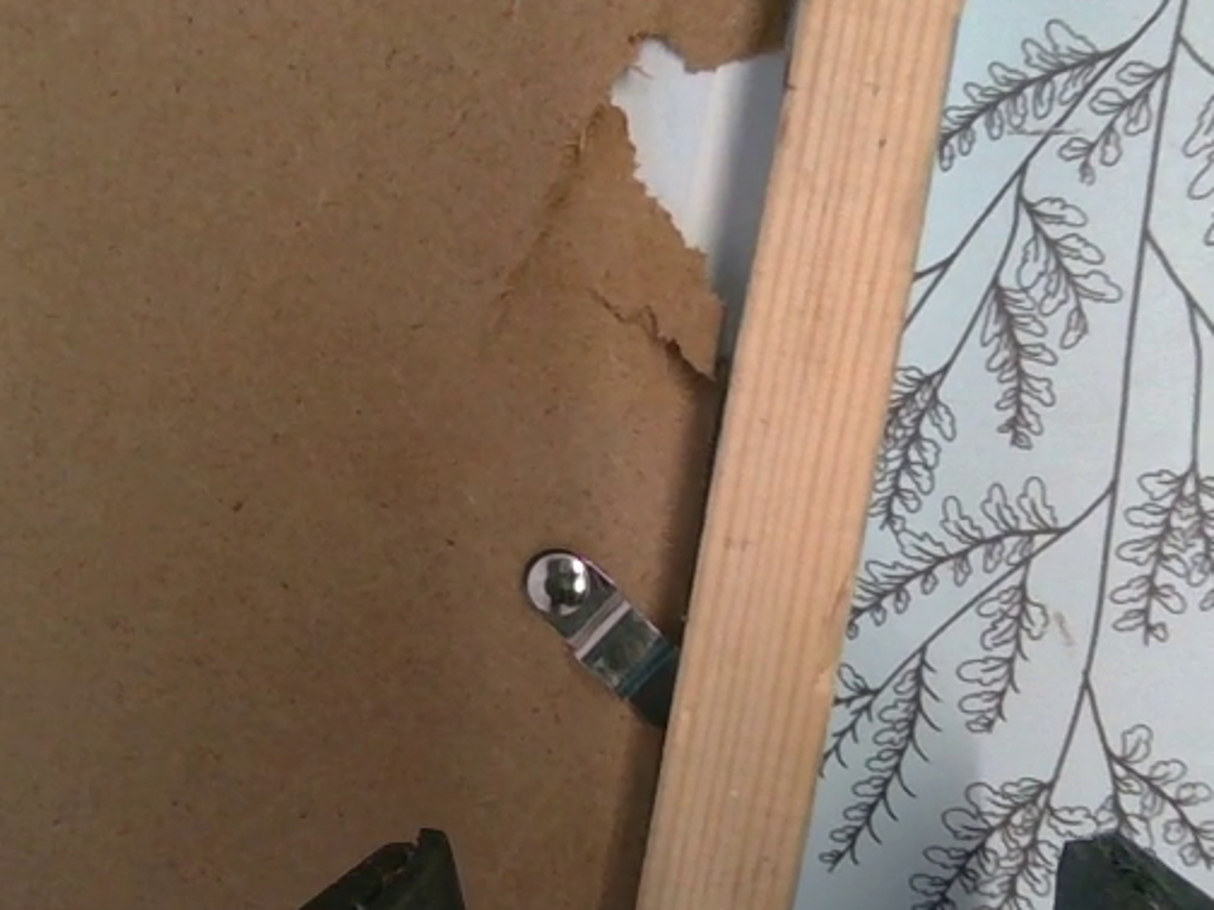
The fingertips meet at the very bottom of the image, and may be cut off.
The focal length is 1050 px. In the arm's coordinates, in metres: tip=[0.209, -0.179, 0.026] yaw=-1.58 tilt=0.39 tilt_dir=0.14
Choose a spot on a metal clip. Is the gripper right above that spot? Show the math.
Metal clip: at (605, 629)
Spot straight below the gripper: (755, 886)
Offset right in the image ~ -0.017 m
Offset up in the image ~ 0.023 m
Image right, in the arm's axes = (cos(yaw), sin(yaw)) = (cos(-1.58), sin(-1.58)) = (-0.009, -1.000)
Image up, in the arm's axes = (-sin(yaw), cos(yaw)) = (1.000, -0.009)
Move = offset right * image right + offset up * image up = -0.017 * (-0.009, -1.000) + 0.023 * (1.000, -0.009) = (0.023, 0.017) m
Target = tip + move = (0.209, -0.179) + (0.023, 0.017) = (0.232, -0.162) m
Distance to move = sqrt(0.023**2 + 0.017**2) = 0.029 m
Lined up (within 0.02 m)? 0.029 >= 0.02, so no
